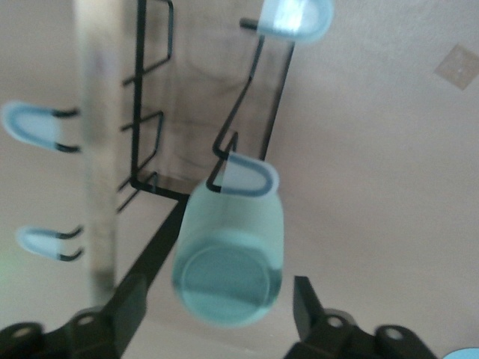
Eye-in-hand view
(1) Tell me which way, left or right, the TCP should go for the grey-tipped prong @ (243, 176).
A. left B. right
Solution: B
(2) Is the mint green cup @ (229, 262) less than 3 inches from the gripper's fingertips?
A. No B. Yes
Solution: B
